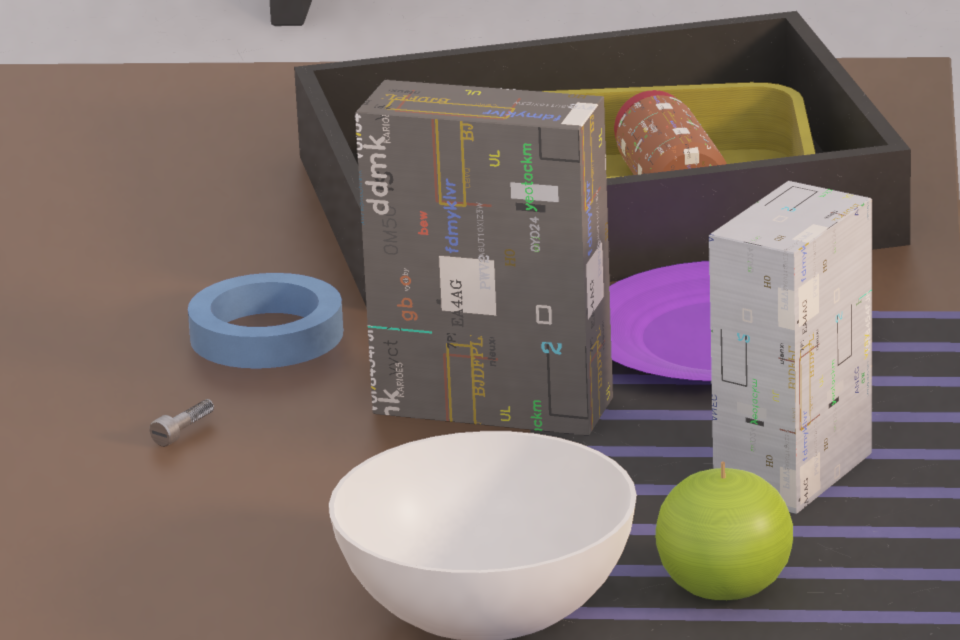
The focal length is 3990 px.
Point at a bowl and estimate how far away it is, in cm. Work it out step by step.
Pixel: (483, 527)
Edge pixels: (335, 535), (628, 535)
Size in pixels = 628 - 335 = 293 px
Physical size ≈ 17.3 cm
Distance from the camera = focal length × physical size / size in pixels = 3990 × 17.3 / 293 = 235.6 cm
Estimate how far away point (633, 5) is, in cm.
536.3
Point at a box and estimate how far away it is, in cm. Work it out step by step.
Pixel: (793, 339)
Edge pixels: (790, 181), (790, 512)
Size in pixels = 512 - 181 = 331 px
Physical size ≈ 21.0 cm
Distance from the camera = focal length × physical size / size in pixels = 3990 × 21.0 / 331 = 253.1 cm
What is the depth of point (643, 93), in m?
3.009
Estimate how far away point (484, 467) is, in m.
2.476
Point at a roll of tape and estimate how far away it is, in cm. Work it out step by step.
Pixel: (271, 339)
Edge pixels: (189, 320), (342, 320)
Size in pixels = 342 - 189 = 153 px
Physical size ≈ 10.6 cm
Distance from the camera = focal length × physical size / size in pixels = 3990 × 10.6 / 153 = 276.4 cm
